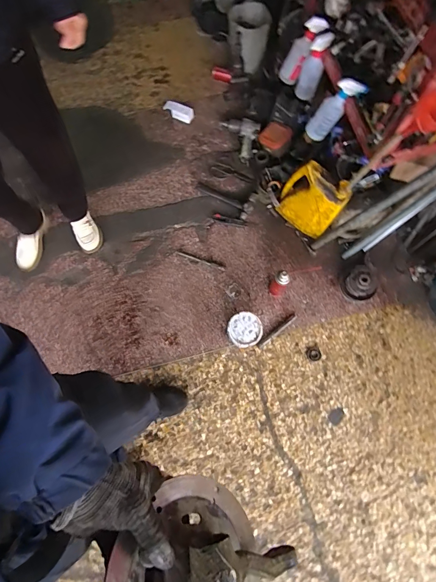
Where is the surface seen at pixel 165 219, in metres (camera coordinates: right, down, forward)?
(-0.220, -0.300, 1.425)

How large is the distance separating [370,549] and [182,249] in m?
1.233

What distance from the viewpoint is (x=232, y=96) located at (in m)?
1.630

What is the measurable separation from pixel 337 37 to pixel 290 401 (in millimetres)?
1250

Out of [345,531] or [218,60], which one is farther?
[218,60]

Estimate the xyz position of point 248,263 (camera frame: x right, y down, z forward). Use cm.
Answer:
(12.5, -11.1, 138.0)

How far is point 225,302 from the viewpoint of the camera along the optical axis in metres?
1.330

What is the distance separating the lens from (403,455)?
1.180 m

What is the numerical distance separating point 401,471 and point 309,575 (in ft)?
1.493

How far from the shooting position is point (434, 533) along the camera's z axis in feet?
3.664

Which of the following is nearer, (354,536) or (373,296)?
(354,536)

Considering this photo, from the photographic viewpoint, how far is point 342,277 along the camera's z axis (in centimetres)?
137.0

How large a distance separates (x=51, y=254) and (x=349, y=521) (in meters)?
1.459

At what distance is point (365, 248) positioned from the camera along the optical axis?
1.357 meters

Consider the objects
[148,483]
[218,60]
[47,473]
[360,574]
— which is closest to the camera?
[47,473]

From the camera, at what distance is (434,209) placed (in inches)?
50.54

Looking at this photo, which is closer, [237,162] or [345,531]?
[345,531]

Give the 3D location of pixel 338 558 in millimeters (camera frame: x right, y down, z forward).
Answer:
(390, 864, 1097)

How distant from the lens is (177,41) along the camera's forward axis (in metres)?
1.735

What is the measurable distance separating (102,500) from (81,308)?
1.105 m

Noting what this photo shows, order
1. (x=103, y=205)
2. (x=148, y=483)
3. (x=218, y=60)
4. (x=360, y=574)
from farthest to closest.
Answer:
1. (x=218, y=60)
2. (x=103, y=205)
3. (x=360, y=574)
4. (x=148, y=483)

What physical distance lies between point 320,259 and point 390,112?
60.6cm

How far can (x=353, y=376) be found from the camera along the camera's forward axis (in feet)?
4.122
